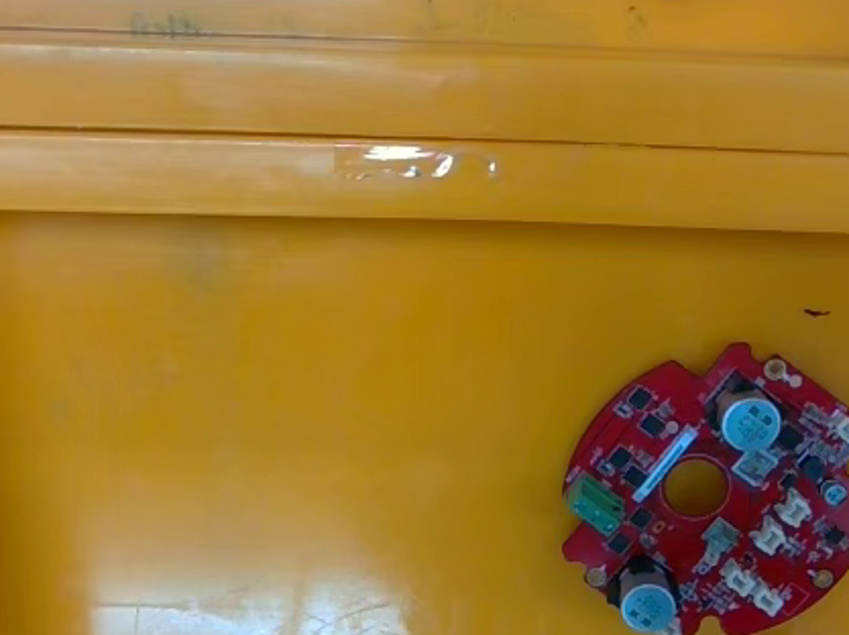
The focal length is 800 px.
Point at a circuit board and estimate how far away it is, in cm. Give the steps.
Position in the image: (788, 515)
Edge pixels: (612, 603), (824, 391)
Size in pixels = sqrt((824 - 612)**2 + (603 - 391)**2) = 300 px
Actual size ~ 8.9 cm
Distance from the camera = focal length * actual size / size in pixels = 800 * 8.9 / 300 = 23.7 cm
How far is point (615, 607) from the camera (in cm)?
26.4
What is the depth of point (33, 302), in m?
0.226
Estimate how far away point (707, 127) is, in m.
0.151
